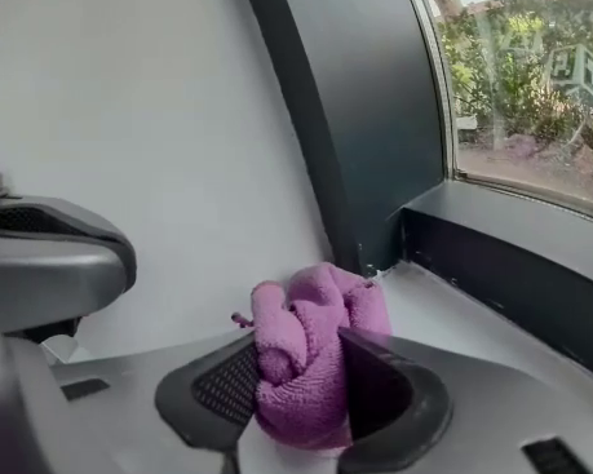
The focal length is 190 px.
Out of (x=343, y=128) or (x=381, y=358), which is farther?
(x=343, y=128)

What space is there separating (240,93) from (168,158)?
61 mm

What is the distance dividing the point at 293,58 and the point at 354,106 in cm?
4.3

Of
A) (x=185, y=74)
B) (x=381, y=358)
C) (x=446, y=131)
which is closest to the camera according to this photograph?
(x=381, y=358)

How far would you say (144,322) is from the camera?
132mm

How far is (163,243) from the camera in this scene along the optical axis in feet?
0.40

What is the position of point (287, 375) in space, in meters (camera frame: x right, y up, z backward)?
(-0.005, -0.068, -0.084)

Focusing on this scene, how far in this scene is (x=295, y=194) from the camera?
0.467ft

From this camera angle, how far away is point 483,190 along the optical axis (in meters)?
0.11

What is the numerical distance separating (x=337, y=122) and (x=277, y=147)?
4.8cm

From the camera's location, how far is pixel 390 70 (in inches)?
3.54

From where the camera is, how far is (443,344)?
0.292ft

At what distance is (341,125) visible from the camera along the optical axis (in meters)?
0.09

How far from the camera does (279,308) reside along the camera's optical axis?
0.322ft

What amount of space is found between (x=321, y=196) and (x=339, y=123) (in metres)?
0.05

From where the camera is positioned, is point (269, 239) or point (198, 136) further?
point (269, 239)

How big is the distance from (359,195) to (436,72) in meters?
0.12

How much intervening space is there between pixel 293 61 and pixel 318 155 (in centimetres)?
5.6

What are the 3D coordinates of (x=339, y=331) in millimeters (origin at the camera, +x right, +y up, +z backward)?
(22, -51, -97)

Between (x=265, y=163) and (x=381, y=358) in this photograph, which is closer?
(x=381, y=358)

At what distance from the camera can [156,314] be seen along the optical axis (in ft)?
0.44

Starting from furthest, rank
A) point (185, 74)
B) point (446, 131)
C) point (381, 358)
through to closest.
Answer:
1. point (446, 131)
2. point (185, 74)
3. point (381, 358)

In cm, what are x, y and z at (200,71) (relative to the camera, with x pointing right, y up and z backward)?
(-6.1, 10.2, -9.2)
